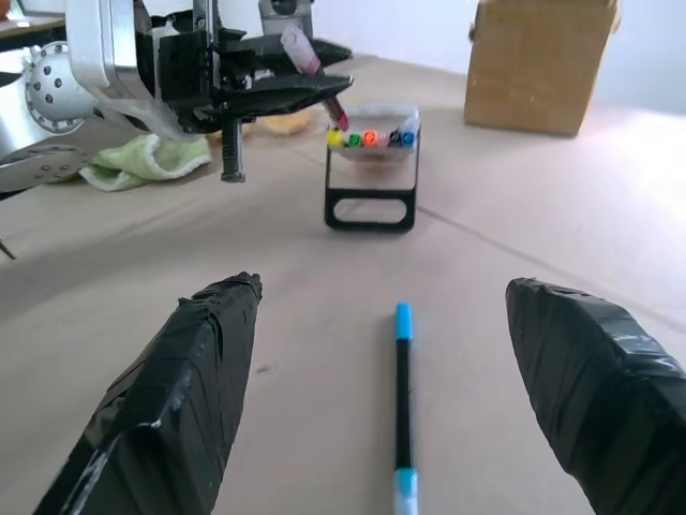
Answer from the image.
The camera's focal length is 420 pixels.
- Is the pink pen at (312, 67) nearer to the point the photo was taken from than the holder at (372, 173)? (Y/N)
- Y
